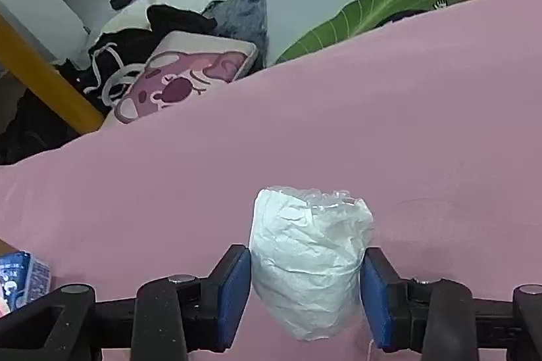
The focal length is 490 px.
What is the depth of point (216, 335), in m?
0.094
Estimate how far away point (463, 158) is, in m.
0.253
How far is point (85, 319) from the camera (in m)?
0.079
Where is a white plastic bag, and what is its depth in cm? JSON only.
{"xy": [308, 244], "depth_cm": 12.7}
